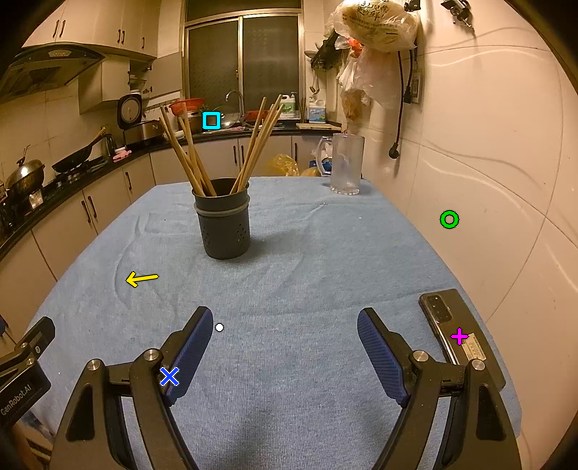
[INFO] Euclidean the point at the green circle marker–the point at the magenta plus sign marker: 14.2 inches
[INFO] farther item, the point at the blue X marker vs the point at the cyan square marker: The point at the cyan square marker
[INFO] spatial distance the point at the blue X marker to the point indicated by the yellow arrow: 11.3 inches
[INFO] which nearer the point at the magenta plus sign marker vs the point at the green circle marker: The point at the magenta plus sign marker
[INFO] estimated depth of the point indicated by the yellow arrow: 10.7 inches
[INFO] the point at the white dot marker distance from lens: 8.7 inches
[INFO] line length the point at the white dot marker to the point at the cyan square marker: 80.9 inches
